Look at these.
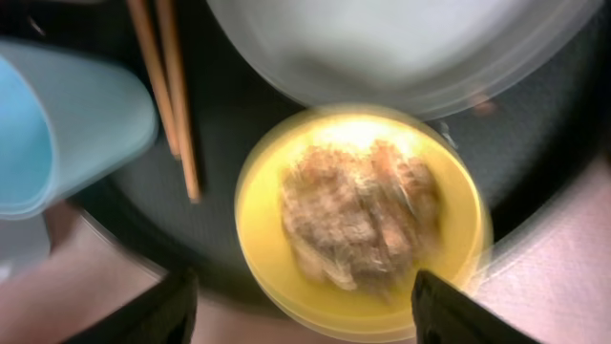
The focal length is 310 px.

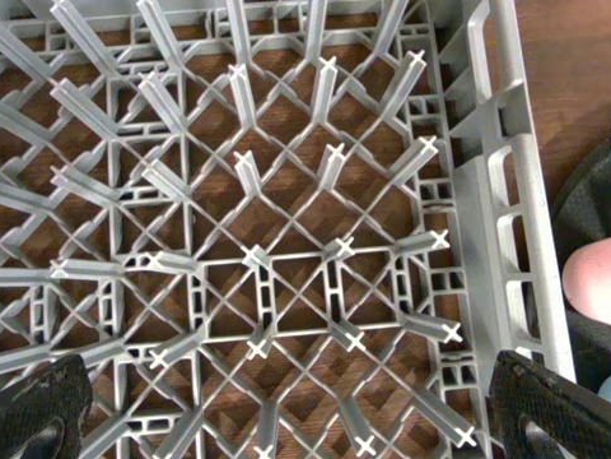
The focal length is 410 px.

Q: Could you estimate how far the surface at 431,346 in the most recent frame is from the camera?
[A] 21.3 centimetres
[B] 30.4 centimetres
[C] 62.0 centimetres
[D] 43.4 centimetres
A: B
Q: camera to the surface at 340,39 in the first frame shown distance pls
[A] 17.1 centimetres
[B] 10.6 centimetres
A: A
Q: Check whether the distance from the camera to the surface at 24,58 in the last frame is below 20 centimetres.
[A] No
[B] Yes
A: A
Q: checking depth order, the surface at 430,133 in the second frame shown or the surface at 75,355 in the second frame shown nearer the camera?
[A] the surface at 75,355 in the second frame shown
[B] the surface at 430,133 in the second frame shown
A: A
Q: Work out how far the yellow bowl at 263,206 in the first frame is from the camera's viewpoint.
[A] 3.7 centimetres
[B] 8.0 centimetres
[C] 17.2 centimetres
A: C
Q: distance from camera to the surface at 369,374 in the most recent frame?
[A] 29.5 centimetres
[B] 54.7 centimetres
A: A
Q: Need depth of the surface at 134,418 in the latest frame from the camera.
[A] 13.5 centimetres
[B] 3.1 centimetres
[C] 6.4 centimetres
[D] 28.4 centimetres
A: D
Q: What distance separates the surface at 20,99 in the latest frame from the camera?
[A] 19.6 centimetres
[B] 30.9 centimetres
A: B
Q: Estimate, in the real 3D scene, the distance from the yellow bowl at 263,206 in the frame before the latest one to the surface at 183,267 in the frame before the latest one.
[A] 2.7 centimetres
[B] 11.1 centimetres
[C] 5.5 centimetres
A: B
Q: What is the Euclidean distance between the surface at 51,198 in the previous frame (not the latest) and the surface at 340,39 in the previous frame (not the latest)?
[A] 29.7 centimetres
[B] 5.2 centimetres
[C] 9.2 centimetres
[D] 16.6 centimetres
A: D
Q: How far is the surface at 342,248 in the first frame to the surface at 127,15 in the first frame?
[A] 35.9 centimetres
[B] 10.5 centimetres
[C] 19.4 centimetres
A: C
